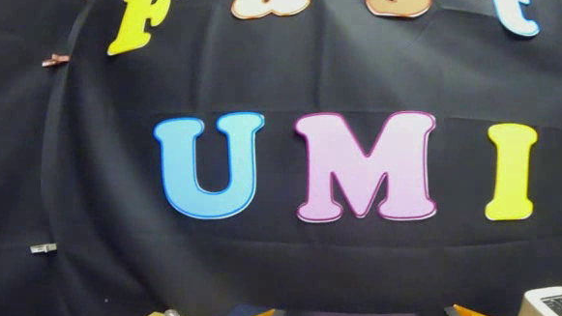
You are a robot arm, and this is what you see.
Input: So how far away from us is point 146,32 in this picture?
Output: About 91.0cm
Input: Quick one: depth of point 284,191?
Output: About 79.7cm
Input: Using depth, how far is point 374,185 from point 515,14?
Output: About 80.9cm
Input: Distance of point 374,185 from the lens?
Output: About 75.5cm
